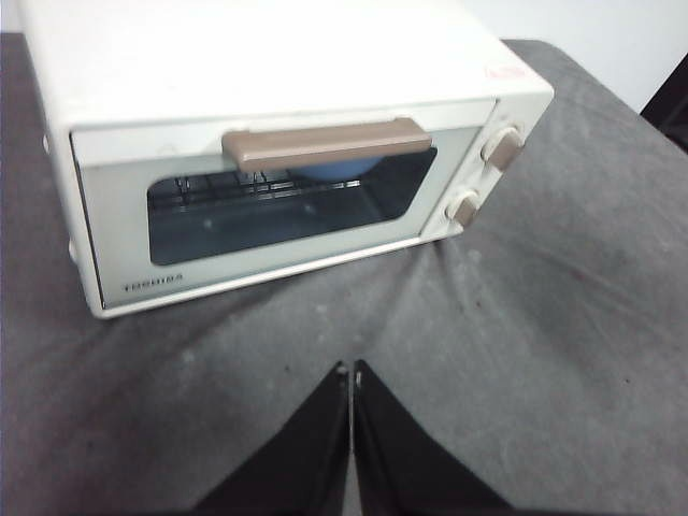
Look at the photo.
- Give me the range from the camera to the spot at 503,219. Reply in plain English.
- Maybe 61.2 centimeters.
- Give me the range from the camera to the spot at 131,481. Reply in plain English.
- Maybe 32.1 centimeters.
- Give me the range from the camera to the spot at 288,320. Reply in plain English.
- Maybe 43.1 centimeters.
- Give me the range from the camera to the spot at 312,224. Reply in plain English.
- Maybe 48.2 centimeters.
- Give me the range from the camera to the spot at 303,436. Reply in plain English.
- Maybe 8.5 centimeters.
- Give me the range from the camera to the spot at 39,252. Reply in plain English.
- Maybe 40.7 centimeters.
